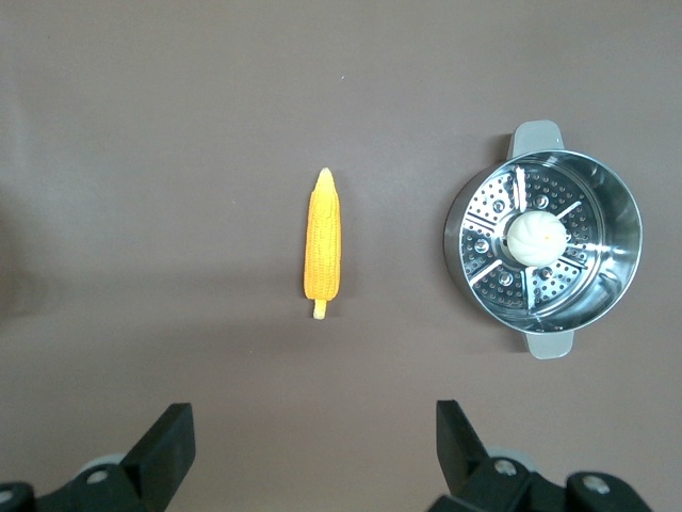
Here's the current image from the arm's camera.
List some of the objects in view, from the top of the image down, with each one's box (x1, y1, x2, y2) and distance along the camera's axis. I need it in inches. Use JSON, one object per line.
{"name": "silver metal pot", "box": [444, 121, 643, 358], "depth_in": 22.3}
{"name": "yellow corn cob", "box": [304, 169, 341, 319], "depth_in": 21.4}
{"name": "white ball", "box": [507, 211, 567, 267], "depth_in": 21.9}

